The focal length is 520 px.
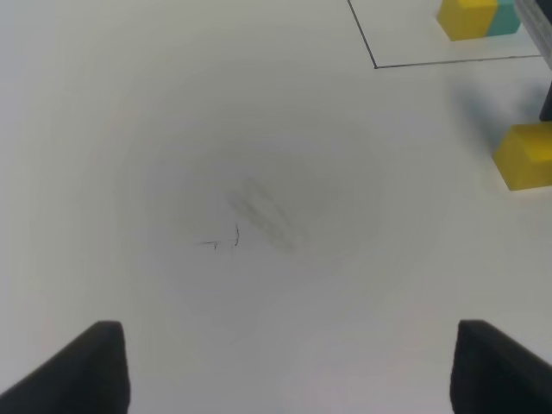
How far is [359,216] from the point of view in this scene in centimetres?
41.6

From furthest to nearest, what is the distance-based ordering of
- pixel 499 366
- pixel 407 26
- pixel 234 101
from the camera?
pixel 407 26 > pixel 234 101 > pixel 499 366

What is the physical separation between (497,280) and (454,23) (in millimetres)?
291

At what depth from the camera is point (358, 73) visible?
51.5 cm

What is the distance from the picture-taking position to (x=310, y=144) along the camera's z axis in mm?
457

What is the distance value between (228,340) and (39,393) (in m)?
0.27

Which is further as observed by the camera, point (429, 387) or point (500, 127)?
point (500, 127)

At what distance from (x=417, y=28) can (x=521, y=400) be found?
0.53 metres

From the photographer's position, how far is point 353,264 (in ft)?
1.28

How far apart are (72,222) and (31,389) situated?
0.33 m

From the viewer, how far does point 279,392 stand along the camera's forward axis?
1.091ft

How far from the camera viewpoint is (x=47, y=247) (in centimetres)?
38.2

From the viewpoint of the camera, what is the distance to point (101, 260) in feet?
1.24

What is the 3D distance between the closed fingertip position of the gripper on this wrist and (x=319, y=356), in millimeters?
235

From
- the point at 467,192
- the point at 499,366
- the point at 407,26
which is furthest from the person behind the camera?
the point at 407,26

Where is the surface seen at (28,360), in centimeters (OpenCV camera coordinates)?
(-16.0, 9.5, 33.4)

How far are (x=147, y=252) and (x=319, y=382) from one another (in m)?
0.15

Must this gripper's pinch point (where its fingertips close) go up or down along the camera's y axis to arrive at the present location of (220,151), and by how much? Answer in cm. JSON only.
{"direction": "up", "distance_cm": 8.0}

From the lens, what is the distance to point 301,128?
1.536 ft

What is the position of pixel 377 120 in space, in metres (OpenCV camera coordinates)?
(0.088, -0.082, 0.480)

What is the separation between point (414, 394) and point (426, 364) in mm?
23

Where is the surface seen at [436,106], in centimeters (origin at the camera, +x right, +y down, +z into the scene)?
(14.7, -9.8, 49.5)

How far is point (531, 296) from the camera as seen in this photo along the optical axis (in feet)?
1.26

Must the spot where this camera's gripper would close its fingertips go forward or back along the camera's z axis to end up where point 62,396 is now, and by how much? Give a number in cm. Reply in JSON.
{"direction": "back", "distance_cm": 3.5}

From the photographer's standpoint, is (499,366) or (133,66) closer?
(499,366)

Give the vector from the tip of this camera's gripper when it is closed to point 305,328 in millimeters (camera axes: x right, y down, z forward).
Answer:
(14, 51, 235)

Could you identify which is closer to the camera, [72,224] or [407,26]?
[72,224]
